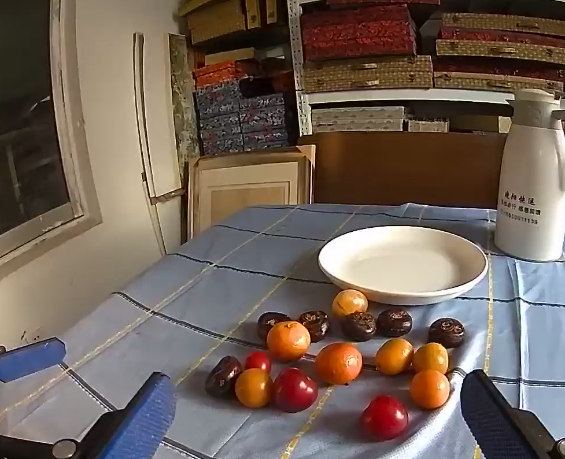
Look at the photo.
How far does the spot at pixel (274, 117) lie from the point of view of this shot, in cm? 164.3
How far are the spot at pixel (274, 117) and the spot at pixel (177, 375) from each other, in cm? 145.5
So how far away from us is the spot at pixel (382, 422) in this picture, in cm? 24.2
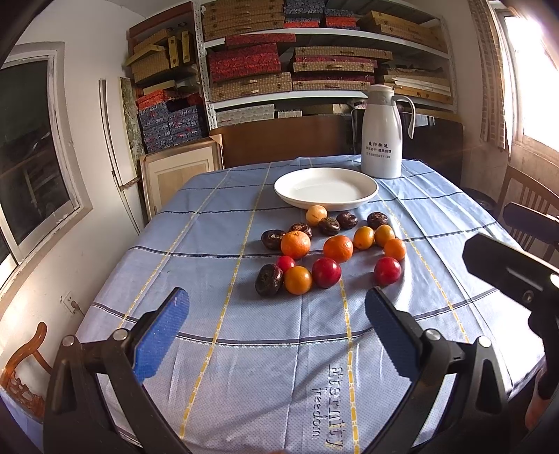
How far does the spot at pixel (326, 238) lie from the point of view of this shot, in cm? 38.1
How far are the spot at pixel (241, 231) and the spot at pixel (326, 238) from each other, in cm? 17.0
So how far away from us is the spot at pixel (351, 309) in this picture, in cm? 24.4
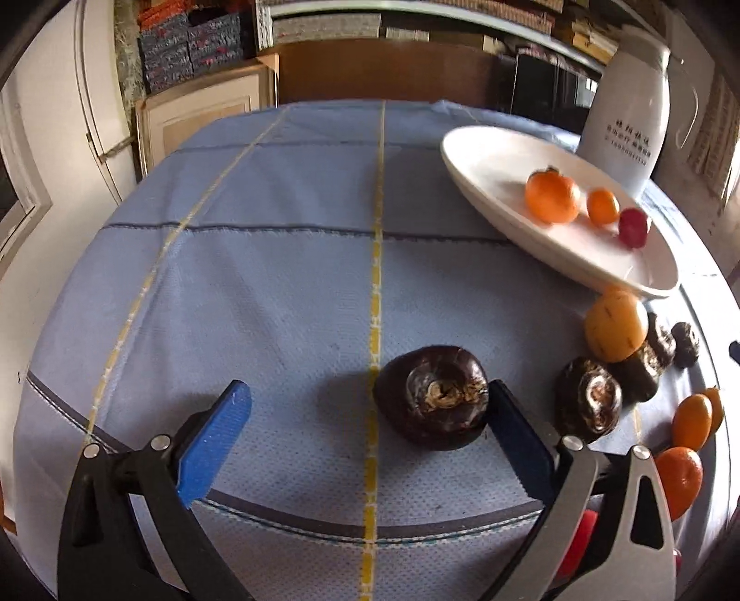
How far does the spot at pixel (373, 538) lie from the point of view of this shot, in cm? 8.2
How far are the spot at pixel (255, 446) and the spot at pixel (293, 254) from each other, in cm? 11.3
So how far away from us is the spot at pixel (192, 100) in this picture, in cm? 72.5
